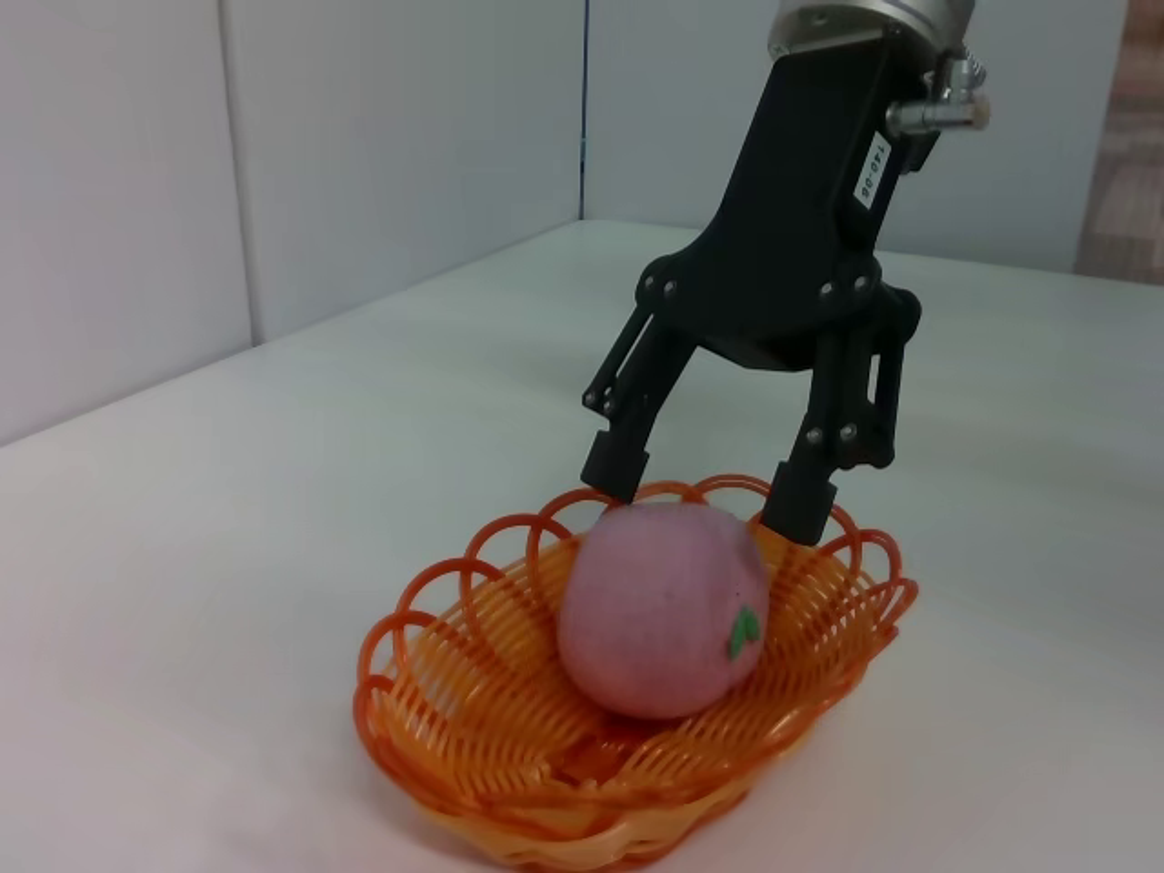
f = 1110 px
> Estimate the peach located at (x=664, y=610)'s real width, not how big it looks in the image. Roughly is fine. Tell me briefly.
Roughly 6 centimetres.
